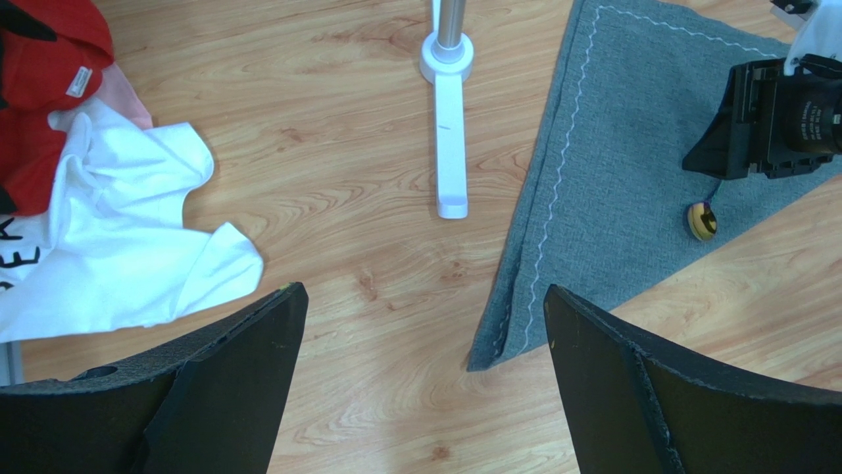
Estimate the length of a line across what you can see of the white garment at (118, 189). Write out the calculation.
Real size ≈ 21.1 cm
Opposite edges: (110, 108), (134, 325)
Apparent size = √((134 - 110)² + (325 - 108)²) = 218 px
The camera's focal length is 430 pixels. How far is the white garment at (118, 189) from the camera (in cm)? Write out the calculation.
Distance = focal length · real size / apparent size = 430 · 21.1 / 218 = 41.6 cm
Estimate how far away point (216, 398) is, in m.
0.087
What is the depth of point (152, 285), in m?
0.398
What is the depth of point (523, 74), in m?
0.487
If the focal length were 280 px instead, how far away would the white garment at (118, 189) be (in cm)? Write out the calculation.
Distance = focal length · real size / apparent size = 280 · 21.1 / 218 = 27.1 cm
